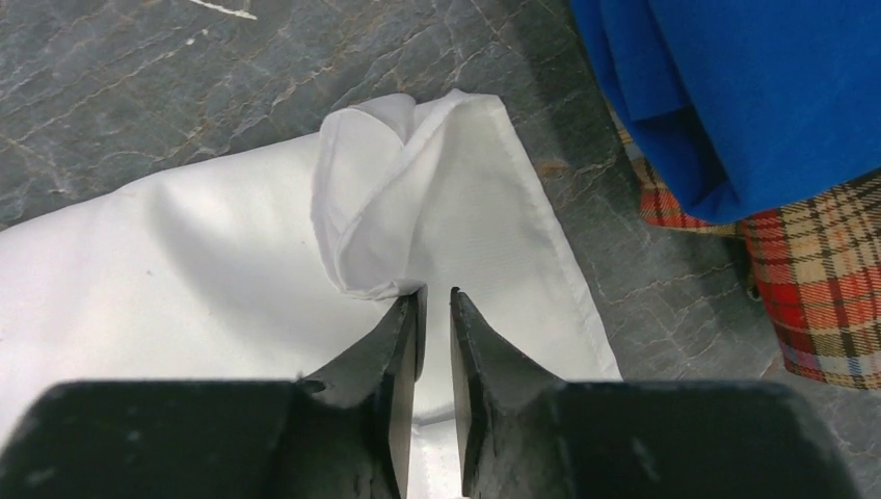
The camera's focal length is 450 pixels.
Query: If the white cloth at (x=166, y=285) were dragged vertically to the bottom of the photo, would the bottom-right quarter contain it?
Result: No.
Query: Starting from the middle of the photo, should the arm slide left or right to touch the fabric at (x=742, y=80)?
Result: Right.
Query: If something struck the fabric at (x=742, y=80) on its right as seen in the photo, would the fabric at (x=742, y=80) move toward the edge or the middle of the frame?
Result: The middle.
